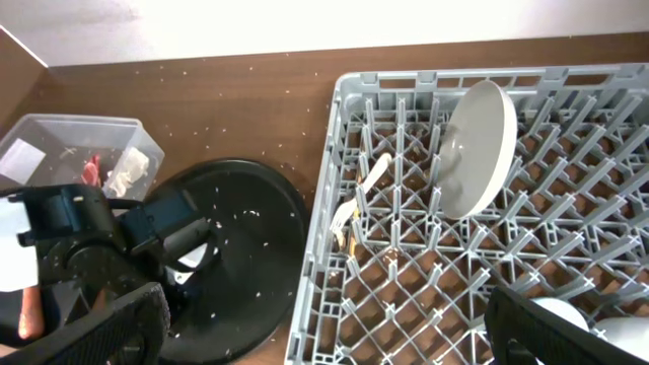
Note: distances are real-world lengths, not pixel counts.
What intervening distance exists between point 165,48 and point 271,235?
61.6 cm

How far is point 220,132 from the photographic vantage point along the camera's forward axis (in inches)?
27.61

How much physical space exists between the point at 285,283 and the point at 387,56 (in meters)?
0.522

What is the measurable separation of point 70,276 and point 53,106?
0.826 metres

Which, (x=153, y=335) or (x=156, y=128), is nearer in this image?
(x=153, y=335)

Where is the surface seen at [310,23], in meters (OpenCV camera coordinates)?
(-0.024, -0.350, 0.726)

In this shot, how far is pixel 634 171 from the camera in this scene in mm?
492

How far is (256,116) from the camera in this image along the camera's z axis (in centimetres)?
70.6

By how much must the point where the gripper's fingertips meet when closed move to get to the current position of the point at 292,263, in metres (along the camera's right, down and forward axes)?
(-0.046, 0.094, 0.427)

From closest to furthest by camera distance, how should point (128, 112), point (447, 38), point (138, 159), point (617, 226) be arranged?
point (617, 226) → point (138, 159) → point (447, 38) → point (128, 112)

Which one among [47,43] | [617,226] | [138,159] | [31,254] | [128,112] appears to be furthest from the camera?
[47,43]

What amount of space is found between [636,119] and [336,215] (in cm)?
50.5

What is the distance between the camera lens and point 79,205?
0.289 metres

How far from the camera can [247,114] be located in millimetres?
714

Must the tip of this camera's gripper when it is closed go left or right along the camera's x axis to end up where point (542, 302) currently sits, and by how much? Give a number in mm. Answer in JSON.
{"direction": "right", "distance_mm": 232}

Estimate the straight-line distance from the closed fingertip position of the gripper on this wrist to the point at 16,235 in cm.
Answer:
27.9

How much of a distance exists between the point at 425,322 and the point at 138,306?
436 millimetres

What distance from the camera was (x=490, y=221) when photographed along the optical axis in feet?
1.613

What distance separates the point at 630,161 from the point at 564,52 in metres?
0.261

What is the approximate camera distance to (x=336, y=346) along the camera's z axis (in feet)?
1.452

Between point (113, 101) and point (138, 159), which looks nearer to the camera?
point (138, 159)

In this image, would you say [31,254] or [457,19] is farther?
[457,19]

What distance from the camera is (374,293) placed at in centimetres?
47.0

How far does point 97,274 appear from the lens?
294 mm

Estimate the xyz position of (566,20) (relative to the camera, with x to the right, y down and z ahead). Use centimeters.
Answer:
(47.7, -31.4, 63.5)

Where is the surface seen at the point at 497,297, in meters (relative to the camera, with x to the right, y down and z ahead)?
(0.049, 0.032, 0.091)

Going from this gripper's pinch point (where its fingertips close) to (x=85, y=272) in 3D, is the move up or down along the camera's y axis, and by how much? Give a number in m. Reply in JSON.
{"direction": "down", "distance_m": 0.044}
